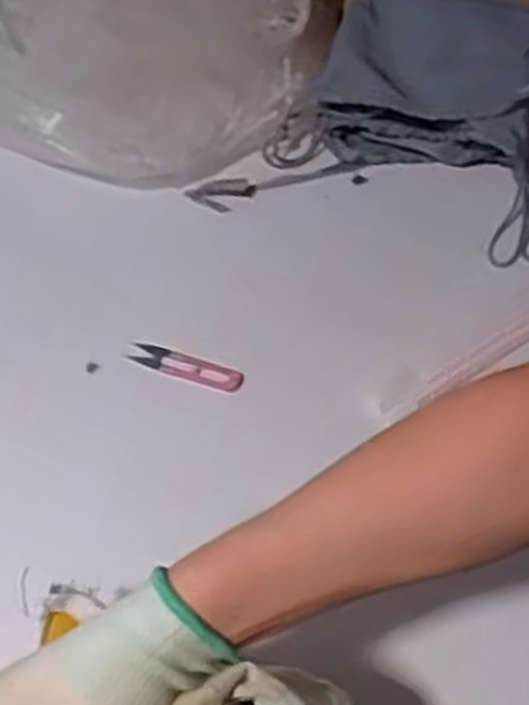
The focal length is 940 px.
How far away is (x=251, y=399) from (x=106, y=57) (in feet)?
1.013

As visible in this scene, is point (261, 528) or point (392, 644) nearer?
point (261, 528)

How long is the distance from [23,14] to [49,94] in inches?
3.80

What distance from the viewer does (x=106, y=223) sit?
897 millimetres

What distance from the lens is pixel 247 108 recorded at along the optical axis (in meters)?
0.933

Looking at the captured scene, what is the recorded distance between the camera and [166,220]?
0.907 meters

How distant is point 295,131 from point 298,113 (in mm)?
17

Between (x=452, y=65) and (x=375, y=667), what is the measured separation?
518mm

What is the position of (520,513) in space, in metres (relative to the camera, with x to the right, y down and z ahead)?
(0.112, 0.070, 0.399)

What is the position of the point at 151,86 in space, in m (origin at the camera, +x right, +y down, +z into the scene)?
(-0.097, -0.229, 0.861)

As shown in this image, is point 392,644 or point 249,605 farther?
point 392,644

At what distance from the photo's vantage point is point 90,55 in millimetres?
816

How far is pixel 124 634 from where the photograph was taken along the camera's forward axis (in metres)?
0.385

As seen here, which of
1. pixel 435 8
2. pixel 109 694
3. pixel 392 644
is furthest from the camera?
pixel 435 8

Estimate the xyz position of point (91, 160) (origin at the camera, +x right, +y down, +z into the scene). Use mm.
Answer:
(-155, -171, 888)

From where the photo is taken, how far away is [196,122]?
2.962 ft

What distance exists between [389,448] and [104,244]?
54.0 cm

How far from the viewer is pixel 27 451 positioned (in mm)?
780

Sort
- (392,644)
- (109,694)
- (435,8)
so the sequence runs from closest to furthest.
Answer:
(109,694) → (392,644) → (435,8)

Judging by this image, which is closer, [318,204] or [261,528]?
[261,528]

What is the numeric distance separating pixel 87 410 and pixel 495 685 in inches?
15.55

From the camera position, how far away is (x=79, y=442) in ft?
2.567

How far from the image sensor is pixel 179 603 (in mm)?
386
